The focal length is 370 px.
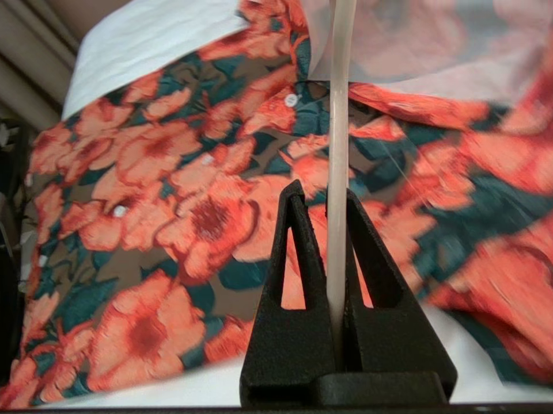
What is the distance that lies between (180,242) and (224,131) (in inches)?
5.58

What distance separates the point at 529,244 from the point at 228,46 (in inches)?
17.26

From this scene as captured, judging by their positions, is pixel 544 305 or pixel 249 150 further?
pixel 249 150

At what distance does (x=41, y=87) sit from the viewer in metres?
1.37

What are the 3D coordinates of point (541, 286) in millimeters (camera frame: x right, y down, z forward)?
(134, 40, 181)

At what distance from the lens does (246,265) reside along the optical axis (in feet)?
0.93

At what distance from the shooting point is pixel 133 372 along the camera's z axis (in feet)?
0.89

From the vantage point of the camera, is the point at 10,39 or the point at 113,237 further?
the point at 10,39

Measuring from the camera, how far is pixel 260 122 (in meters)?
0.38

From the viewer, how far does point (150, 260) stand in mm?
330

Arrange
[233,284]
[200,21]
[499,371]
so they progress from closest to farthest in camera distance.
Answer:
[499,371] → [233,284] → [200,21]

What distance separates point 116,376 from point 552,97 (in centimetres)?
36.7

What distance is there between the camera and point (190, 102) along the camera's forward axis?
477 millimetres

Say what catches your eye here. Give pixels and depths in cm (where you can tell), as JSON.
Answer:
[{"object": "shirt", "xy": [163, 173], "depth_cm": 40.1}, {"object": "wire", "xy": [339, 115]}]

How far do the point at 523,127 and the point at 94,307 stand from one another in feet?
1.22

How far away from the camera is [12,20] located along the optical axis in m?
1.19

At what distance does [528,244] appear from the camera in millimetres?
199

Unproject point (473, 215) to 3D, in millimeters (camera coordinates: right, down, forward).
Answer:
(124, 5, 228)
